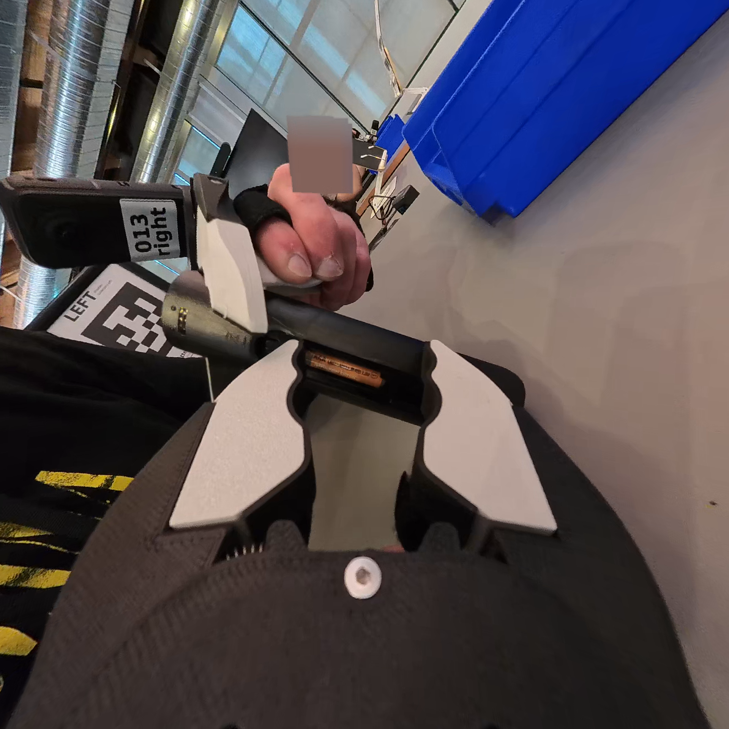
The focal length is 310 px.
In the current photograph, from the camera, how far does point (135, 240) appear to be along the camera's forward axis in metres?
0.19

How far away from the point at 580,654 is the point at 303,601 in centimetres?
3.9

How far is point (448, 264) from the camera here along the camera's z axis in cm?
31.8

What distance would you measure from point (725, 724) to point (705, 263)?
0.483 ft

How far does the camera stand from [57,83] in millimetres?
2295

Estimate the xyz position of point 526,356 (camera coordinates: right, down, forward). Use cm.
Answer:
(9.2, -0.5, 17.4)

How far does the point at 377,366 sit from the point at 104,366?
1.187 feet

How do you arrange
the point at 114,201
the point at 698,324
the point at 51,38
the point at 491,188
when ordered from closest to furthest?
the point at 698,324 < the point at 114,201 < the point at 491,188 < the point at 51,38

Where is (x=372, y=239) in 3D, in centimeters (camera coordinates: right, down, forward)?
(3.0, -46.7, 114.3)

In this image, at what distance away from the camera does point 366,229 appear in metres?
1.36

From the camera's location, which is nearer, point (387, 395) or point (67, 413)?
point (387, 395)

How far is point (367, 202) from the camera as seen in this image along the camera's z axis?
167.1cm

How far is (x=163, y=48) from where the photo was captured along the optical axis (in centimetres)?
335.4

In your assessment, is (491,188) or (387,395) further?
(491,188)

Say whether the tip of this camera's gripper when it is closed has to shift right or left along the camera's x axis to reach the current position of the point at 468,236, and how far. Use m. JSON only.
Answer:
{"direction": "right", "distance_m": 0.107}

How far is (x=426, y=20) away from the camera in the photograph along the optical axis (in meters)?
3.61

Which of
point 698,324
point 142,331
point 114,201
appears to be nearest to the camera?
point 698,324

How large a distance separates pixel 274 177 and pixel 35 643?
12.33 inches

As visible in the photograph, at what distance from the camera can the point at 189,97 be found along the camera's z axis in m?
3.63

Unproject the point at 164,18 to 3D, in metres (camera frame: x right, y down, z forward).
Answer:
(-2.102, -3.632, 3.210)

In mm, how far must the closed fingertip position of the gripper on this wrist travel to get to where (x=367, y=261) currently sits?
89

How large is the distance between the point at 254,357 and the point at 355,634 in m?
0.12

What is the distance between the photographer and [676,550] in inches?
3.57

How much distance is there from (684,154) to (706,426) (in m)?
0.15

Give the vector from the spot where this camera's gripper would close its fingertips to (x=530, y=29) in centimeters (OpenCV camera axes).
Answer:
(9.9, -19.2, 3.9)

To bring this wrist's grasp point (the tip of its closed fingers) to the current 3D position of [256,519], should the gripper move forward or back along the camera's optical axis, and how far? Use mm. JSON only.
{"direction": "back", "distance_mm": 80}

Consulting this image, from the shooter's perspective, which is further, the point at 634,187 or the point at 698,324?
the point at 634,187
